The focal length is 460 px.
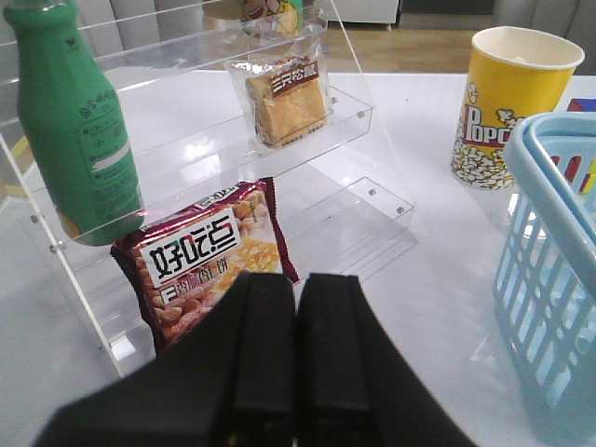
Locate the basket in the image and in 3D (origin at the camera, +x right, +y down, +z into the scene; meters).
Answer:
(554, 280), at (0.180, 0.055, 0.325)

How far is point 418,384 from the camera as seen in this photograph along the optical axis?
7.7cm

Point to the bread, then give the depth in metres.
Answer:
(287, 98), 0.456 metres

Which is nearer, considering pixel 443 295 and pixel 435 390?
pixel 435 390

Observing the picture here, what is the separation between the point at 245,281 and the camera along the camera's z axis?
0.360 ft

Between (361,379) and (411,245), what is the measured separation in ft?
1.525

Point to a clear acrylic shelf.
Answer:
[358,112]

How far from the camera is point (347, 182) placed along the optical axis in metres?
0.618

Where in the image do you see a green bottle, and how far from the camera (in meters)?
(75, 130), 0.306 meters

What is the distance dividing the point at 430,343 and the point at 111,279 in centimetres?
32.5

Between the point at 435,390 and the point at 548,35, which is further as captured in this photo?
the point at 548,35

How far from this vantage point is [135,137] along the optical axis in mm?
698

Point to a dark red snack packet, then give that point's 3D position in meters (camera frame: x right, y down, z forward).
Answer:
[206, 262], at (-0.075, 0.048, 0.372)

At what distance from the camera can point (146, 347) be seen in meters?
0.414

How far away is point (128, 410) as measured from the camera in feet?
0.209

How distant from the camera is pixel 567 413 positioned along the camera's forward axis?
0.330 m

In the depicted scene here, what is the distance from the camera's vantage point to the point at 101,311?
17.55 inches

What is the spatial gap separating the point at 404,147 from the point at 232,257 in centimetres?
39.2

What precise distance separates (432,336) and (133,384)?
405 millimetres

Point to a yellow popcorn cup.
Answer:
(507, 103)

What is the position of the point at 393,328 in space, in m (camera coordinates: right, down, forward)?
(0.090, 0.120, 0.437)

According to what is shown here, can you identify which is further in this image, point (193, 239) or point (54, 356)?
point (54, 356)

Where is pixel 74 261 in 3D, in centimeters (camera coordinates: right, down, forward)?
(-24.3, 6.3, 49.7)
